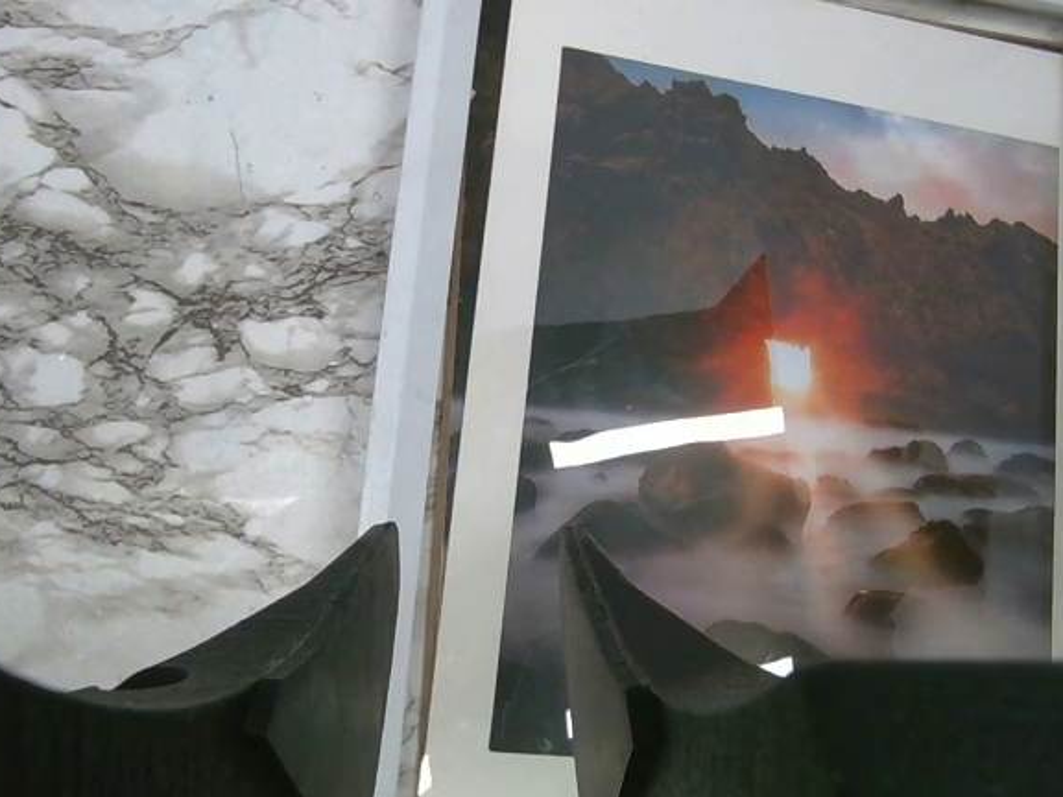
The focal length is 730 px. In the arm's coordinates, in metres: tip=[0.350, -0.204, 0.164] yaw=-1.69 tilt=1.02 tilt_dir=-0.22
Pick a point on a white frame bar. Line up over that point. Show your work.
White frame bar: at (397, 456)
Spot straight below the gripper: (435, 548)
Gap right in the picture ≈ -0.016 m
Gap up in the picture ≈ 0.037 m
Picture right, in the arm's axes = (cos(yaw), sin(yaw)) = (cos(-1.69), sin(-1.69)) = (-0.119, -0.993)
Picture up, in the arm's axes = (-sin(yaw), cos(yaw)) = (0.993, -0.119)
Move = gap right × picture right + gap up × picture up = -0.016 × (-0.119, -0.993) + 0.037 × (0.993, -0.119) = (0.039, 0.011) m
New position = tip + move = (0.350, -0.204) + (0.039, 0.011) = (0.389, -0.193) m
Distance to move = √(0.039² + 0.011²) = 0.041 m
Lined up before moving (within 0.02 m)? 0.041 ≥ 0.02, so no
